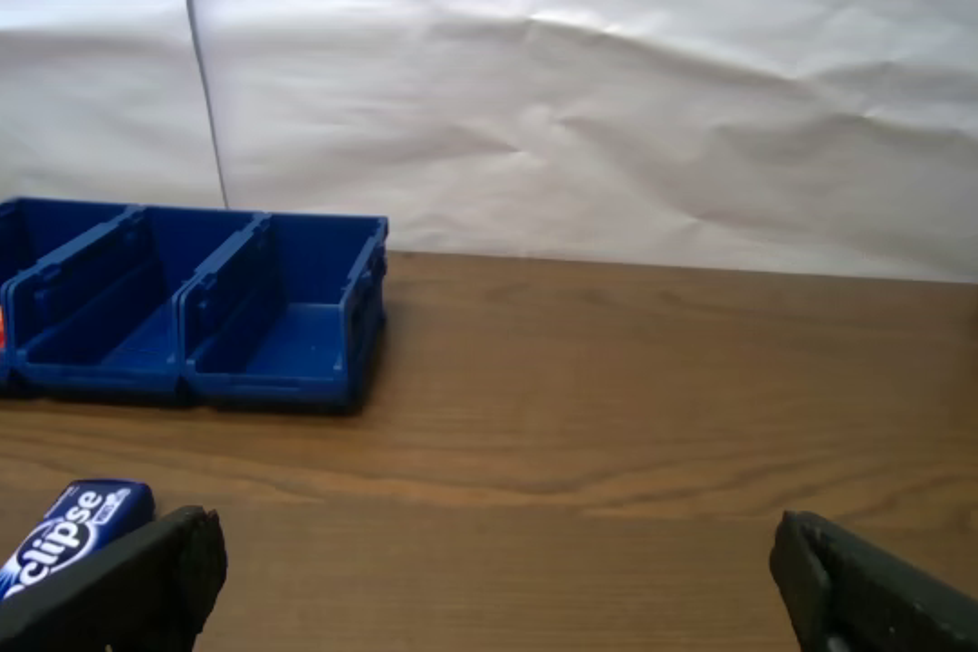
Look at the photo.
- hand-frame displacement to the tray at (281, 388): left: 138 mm, then down: 124 mm, then forward: 221 mm
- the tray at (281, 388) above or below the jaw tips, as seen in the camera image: above
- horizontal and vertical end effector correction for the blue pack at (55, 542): left: 197 mm, then down: 128 mm
